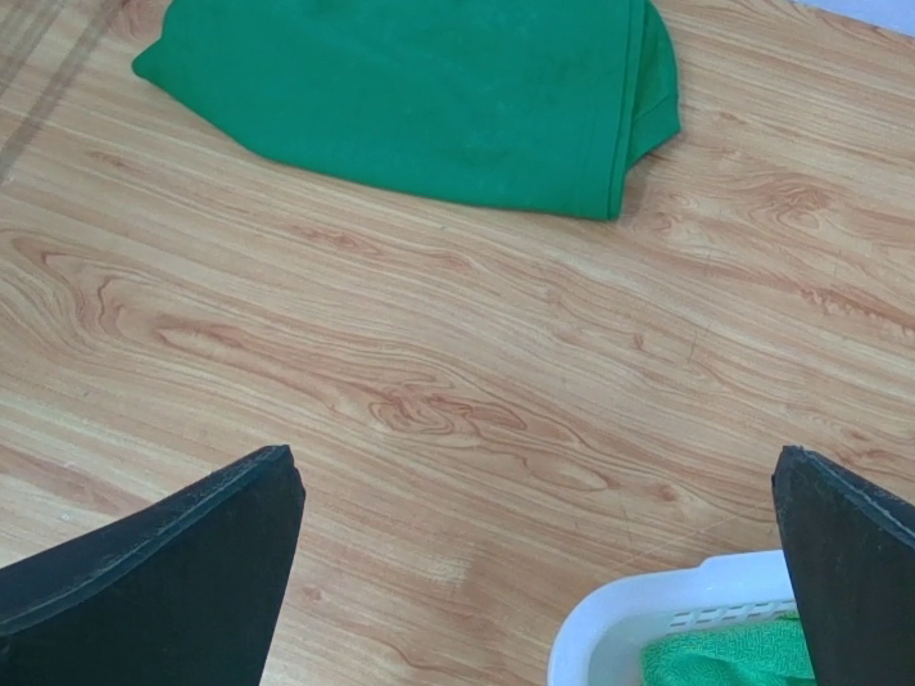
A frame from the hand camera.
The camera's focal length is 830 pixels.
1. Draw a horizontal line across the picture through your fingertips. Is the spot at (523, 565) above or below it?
In the picture, the spot at (523, 565) is below the fingertips.
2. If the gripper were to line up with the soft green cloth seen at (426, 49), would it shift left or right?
Left, judging by the image.
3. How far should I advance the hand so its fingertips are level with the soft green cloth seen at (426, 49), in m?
0.37 meters ahead.
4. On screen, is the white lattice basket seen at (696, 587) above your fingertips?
No.
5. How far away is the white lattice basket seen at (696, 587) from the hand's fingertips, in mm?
180 millimeters away.
